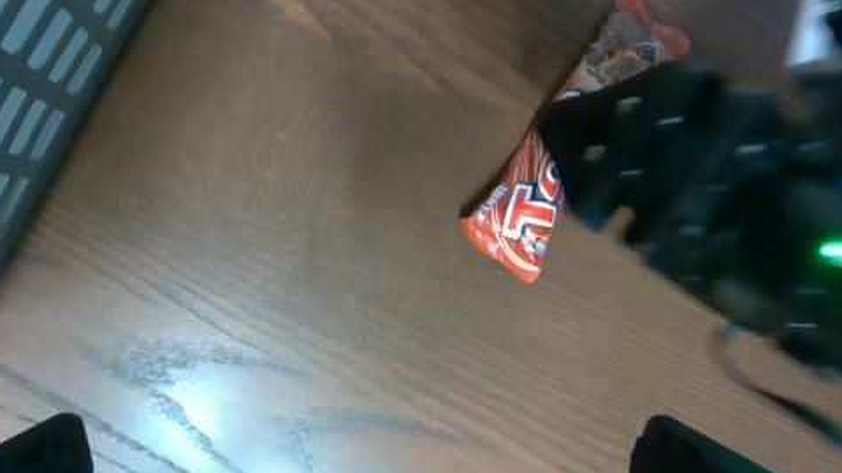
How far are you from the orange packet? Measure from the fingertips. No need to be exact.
about 24 centimetres

